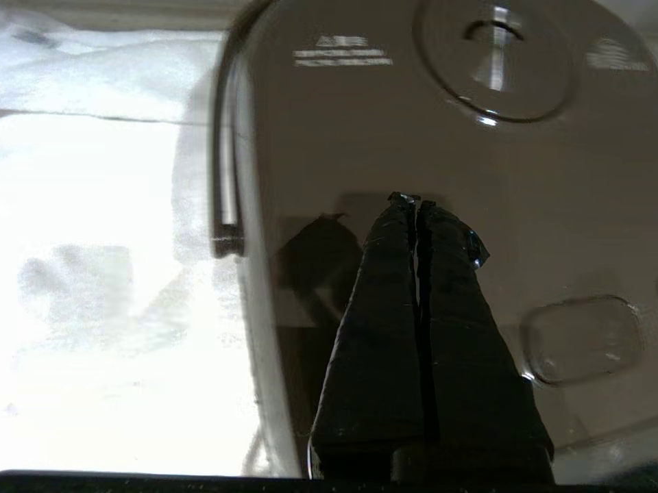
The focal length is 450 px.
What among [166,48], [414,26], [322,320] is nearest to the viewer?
[322,320]

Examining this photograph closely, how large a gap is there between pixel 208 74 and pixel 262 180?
281mm

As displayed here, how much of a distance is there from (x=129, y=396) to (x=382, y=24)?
1.010ft

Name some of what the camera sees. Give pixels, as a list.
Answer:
- lid (451, 205)
- oval button (581, 337)

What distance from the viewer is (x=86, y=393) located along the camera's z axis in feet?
1.112

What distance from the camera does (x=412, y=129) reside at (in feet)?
0.712

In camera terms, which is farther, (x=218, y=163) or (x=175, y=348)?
(x=175, y=348)

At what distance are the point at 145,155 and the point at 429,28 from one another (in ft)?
0.921

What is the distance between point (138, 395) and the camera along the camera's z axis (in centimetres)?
34.2

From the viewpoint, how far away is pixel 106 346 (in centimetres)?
35.3

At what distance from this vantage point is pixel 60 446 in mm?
324

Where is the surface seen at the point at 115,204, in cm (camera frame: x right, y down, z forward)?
(-17.9, -3.5, 39.3)

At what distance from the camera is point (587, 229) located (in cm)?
20.2

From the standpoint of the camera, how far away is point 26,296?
35.9cm

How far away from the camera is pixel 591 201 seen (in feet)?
0.669

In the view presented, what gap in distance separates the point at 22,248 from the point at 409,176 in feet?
1.065

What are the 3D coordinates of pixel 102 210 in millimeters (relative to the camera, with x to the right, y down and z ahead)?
(-188, -30, 389)

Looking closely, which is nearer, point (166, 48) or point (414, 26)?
point (414, 26)
